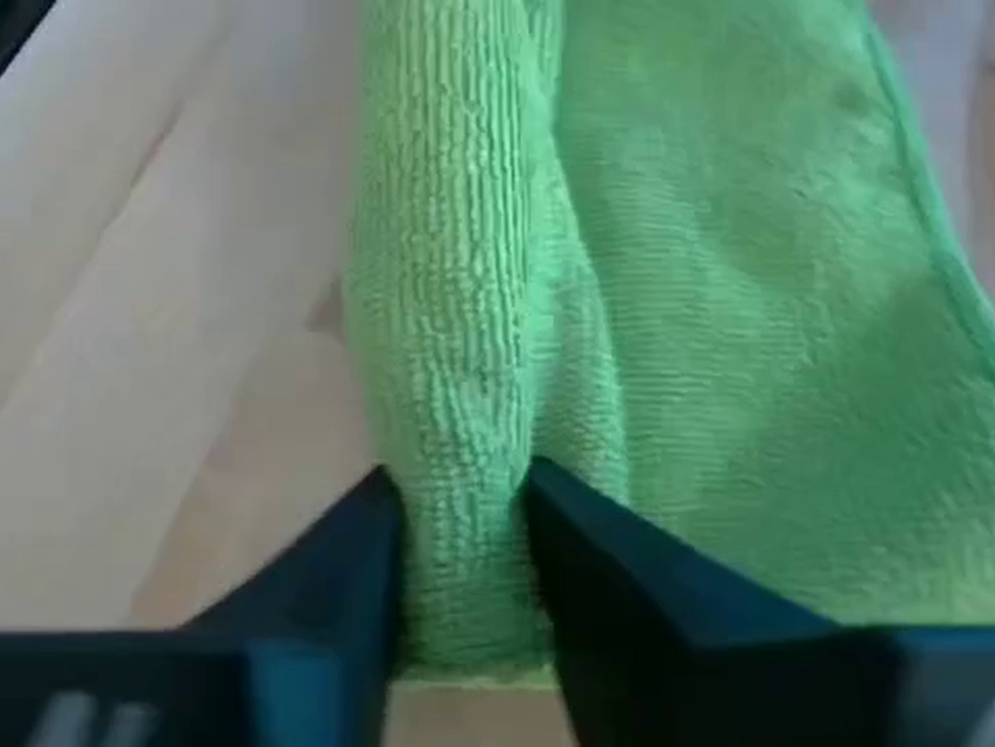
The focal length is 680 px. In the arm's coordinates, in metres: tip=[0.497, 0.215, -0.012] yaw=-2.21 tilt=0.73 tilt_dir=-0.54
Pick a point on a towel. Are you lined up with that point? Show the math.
Towel: pixel (457, 449)
Where the gripper would land if it went straight down: (470, 491)
Gap right in the picture ≈ -0.002 m
Gap up in the picture ≈ 0.004 m
Picture right, in the arm's axes = (cos(yaw), sin(yaw)) = (cos(-2.21), sin(-2.21)) = (-0.597, -0.803)
Picture up, in the arm's axes = (-sin(yaw), cos(yaw)) = (0.803, -0.597)
Move = gap right × picture right + gap up × picture up = -0.002 × (-0.597, -0.803) + 0.004 × (0.803, -0.597) = (0.004, -0.001) m
Target = tip + move = (0.497, 0.215) + (0.004, -0.001) = (0.501, 0.214) m
Distance to move = √(0.004² + (-0.001)²) = 0.004 m
Lined up (within 0.02 m)? 0.004 < 0.02, so yes
